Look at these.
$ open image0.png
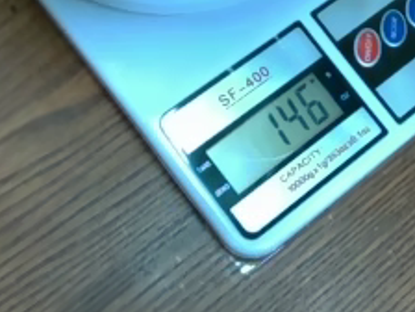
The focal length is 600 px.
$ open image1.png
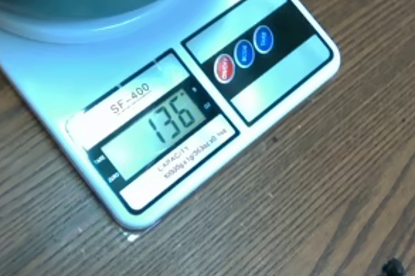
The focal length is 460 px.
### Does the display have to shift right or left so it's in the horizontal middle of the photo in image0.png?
left

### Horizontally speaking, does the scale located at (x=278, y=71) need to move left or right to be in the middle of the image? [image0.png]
left

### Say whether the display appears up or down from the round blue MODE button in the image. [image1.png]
down

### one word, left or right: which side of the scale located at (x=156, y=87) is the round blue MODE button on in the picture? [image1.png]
right

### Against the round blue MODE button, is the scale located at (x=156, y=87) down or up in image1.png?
down

